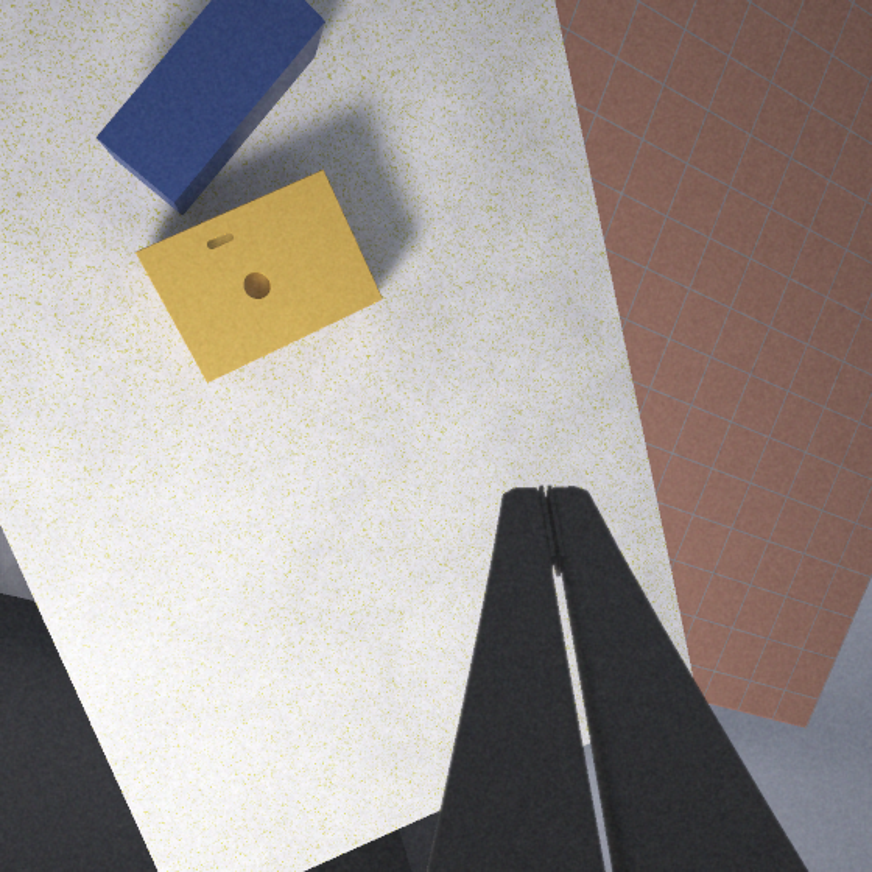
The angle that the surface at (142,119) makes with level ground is 0°.
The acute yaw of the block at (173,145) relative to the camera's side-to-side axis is 49°.
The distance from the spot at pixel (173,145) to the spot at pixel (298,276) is 8.5 cm.
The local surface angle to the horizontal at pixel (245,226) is 0°.
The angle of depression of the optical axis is 72°.
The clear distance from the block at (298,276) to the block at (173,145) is 1.1 cm.
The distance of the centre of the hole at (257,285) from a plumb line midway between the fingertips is 6.3 cm.
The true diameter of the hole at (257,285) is 1.4 cm.
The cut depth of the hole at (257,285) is 0.9 cm.
